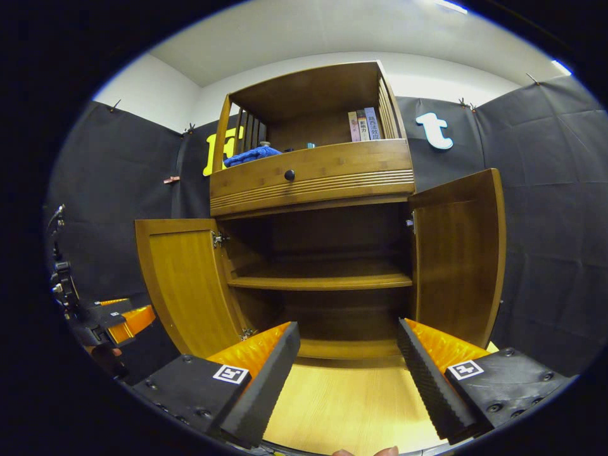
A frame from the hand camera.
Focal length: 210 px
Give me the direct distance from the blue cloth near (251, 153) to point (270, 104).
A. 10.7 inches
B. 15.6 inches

B. 15.6 inches

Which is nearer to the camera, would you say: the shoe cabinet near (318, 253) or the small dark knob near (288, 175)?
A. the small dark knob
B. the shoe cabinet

A. the small dark knob

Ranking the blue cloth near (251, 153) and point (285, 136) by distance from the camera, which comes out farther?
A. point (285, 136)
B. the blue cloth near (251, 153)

A. point (285, 136)

